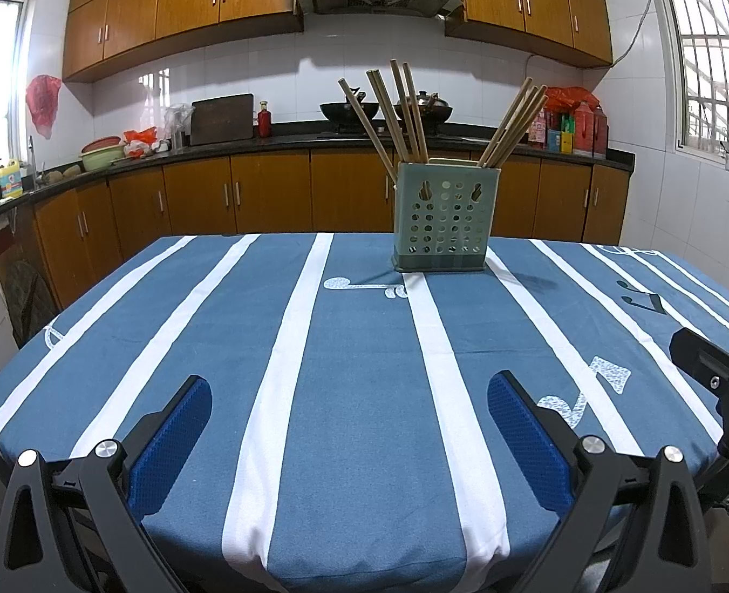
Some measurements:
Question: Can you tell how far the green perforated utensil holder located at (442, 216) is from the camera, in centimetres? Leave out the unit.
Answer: 40.8

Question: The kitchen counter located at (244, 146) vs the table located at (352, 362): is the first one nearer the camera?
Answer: Nope

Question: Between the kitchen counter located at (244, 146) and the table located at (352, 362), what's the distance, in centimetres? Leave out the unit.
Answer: 143.8

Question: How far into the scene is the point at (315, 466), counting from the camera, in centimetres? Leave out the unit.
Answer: 18.6

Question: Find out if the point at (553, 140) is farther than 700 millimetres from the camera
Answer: Yep

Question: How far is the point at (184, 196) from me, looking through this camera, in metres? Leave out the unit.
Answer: 1.421

